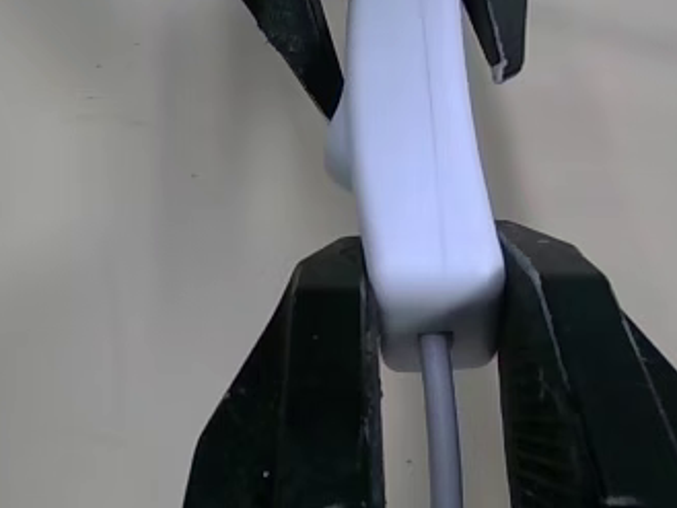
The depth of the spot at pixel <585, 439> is 65 millimeters.
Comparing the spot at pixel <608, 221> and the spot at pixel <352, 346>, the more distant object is the spot at pixel <608, 221>.
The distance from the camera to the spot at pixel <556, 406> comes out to 68 millimeters.
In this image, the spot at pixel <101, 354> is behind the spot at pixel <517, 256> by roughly 89 millimeters.
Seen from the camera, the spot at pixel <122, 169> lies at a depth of 193 millimeters.
